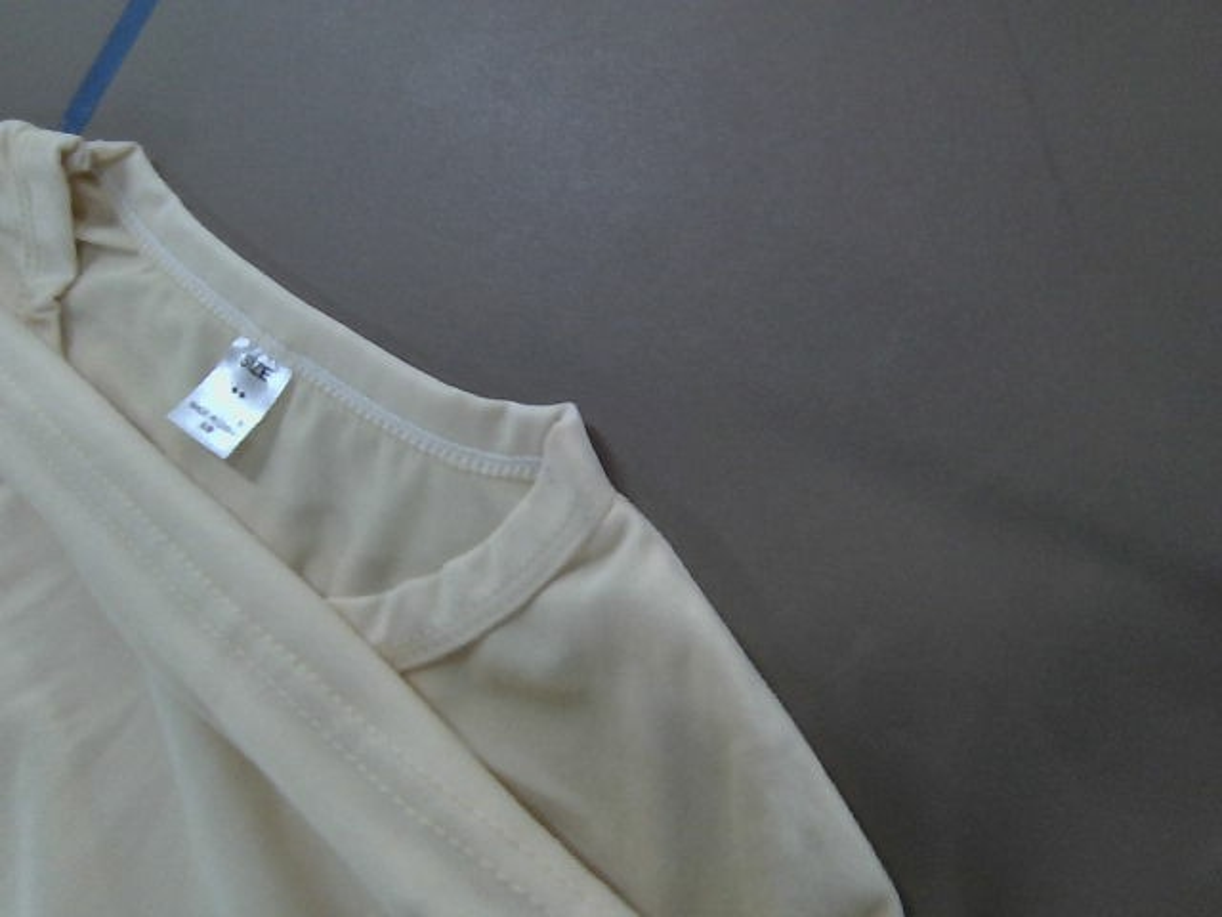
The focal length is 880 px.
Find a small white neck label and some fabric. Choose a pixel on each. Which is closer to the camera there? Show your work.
Small white neck label: pixel (249, 381), depth: about 21.3 cm
Fabric: pixel (375, 660), depth: about 18.3 cm
Depths: 18.3 < 21.3
Closer to the camera: fabric
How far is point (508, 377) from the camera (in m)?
0.192
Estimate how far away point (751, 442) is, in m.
0.173
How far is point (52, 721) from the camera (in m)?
0.212
